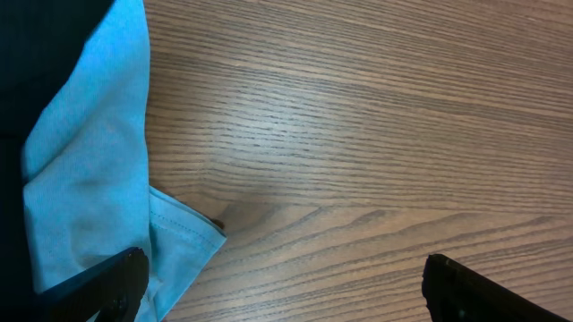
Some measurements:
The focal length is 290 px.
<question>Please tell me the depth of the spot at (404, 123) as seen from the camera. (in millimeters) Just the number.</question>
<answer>224</answer>
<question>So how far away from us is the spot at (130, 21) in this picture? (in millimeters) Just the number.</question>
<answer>163</answer>
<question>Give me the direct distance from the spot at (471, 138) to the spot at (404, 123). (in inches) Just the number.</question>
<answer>2.7</answer>
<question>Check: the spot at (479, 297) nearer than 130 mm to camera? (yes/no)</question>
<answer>Yes.</answer>
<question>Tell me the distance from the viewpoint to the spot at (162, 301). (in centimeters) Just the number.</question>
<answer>18.3</answer>
